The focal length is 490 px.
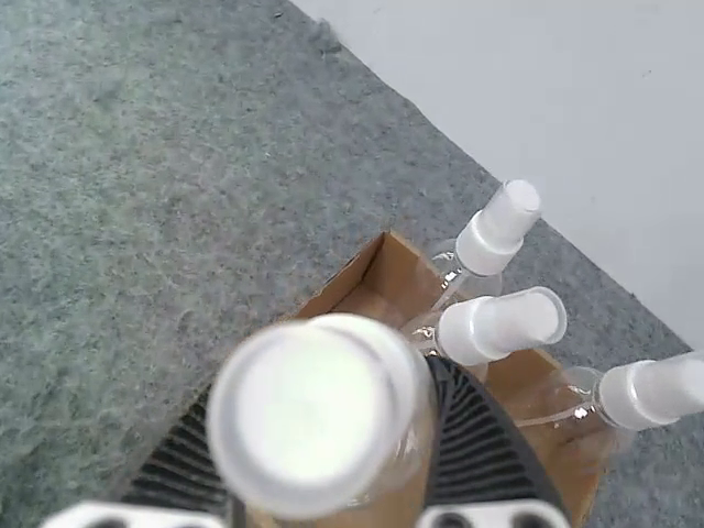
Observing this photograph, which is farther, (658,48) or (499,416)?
(658,48)

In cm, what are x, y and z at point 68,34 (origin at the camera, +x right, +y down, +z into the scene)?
(-25.7, -20.1, 43.4)

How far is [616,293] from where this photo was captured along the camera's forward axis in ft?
1.58

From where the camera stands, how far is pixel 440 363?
0.12 meters

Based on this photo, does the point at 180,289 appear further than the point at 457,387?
Yes

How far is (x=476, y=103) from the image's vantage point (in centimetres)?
48.4

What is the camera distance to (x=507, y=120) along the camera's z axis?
47.3cm

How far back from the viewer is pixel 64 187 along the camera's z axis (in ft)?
1.14

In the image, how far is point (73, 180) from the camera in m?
0.35

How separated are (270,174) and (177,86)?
0.12 metres

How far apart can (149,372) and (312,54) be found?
0.37 meters

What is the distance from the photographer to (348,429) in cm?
9.0

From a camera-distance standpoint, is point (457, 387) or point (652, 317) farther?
point (652, 317)

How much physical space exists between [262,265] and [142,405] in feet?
0.41

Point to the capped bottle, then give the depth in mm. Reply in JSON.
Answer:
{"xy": [314, 407], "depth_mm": 91}

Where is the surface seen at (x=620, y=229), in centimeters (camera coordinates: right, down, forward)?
(23.8, -3.3, 45.8)

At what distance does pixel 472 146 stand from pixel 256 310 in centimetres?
29.1

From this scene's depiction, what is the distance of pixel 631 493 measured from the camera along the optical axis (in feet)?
1.22
